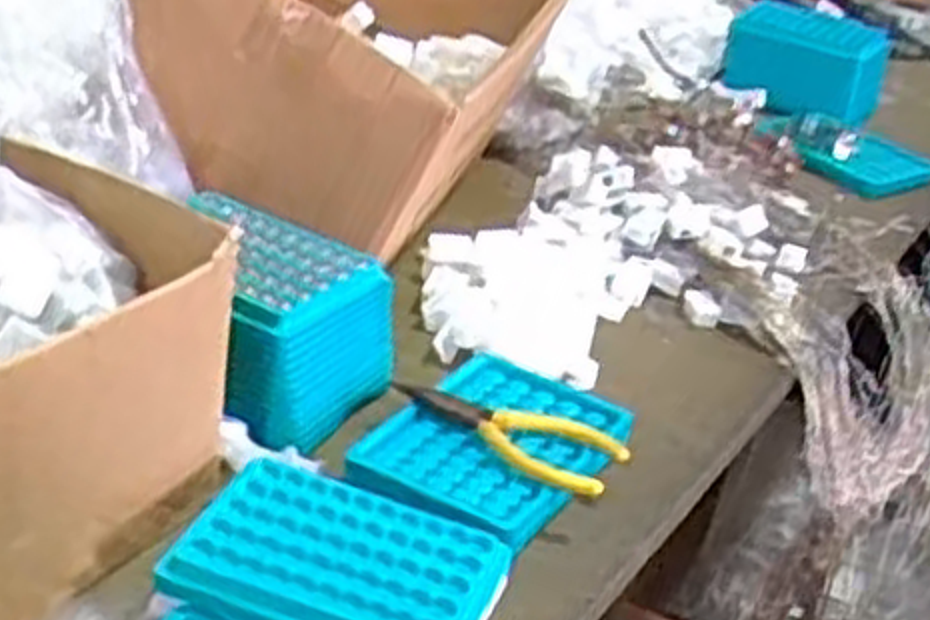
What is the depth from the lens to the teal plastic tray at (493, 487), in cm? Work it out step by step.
Edges: (344, 466), (632, 417)
Real size across the view ≈ 14.8 cm
Size in the image = sqrt((632 - 344)^2 + (466 - 417)^2) = 292 px
Focal length ≈ 1350 px
Depth = focal length * real size / size in the image = 1350 * 14.8 / 292 = 68.4 cm
